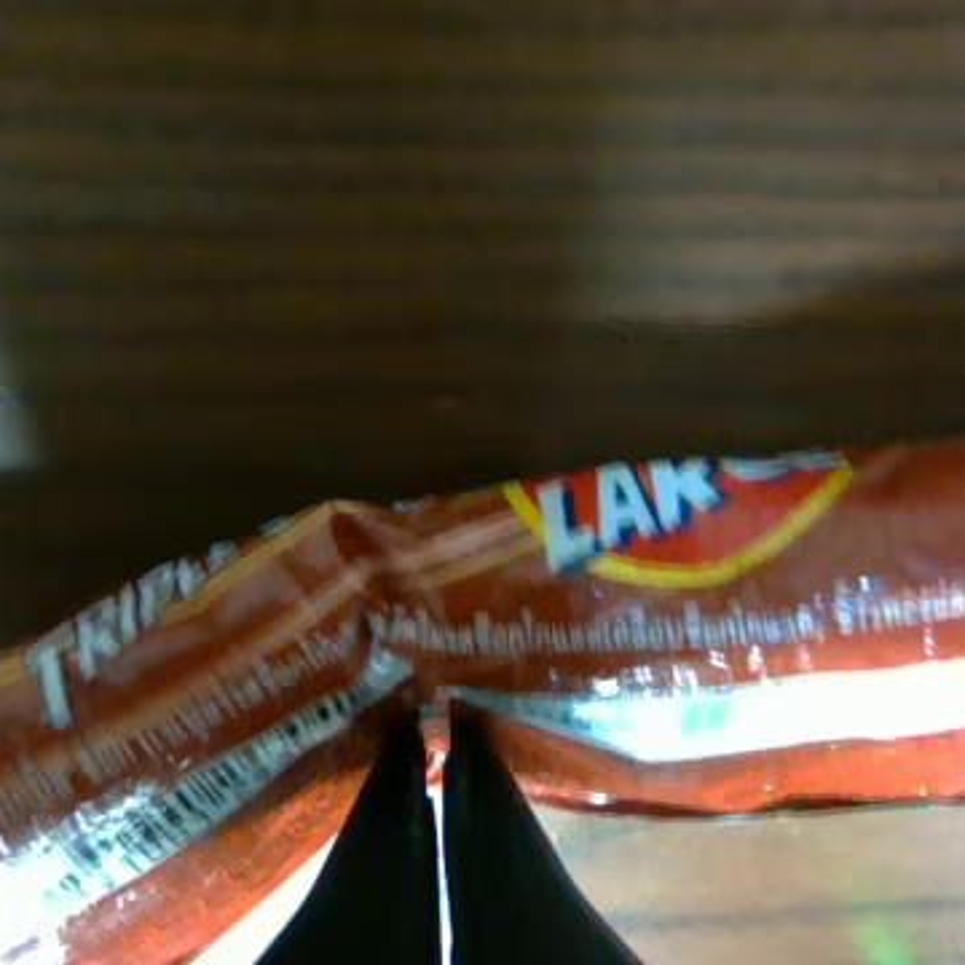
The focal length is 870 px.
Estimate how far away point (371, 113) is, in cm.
6.8
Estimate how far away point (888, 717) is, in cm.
10.4
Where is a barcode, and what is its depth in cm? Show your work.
Position in the image: (130, 840)
Edge pixels: (66, 871), (385, 696)
Size in pixels = sqrt((385 - 66)**2 + (871 - 696)**2) = 364 px
Actual size ~ 4.1 cm
Distance = focal length * actual size / size in pixels = 870 * 4.1 / 364 = 9.8 cm
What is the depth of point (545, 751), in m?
0.10
